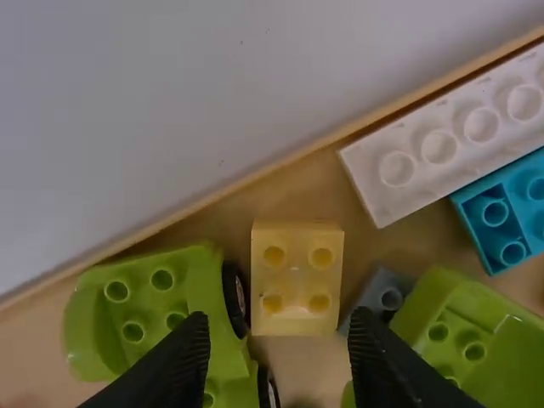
To line the gripper up with the yellow brick at (x=297, y=286), it needs to move 0.006 m to the right.
As far as I can tell, the yellow brick at (x=297, y=286) is 0.121 m from the camera.
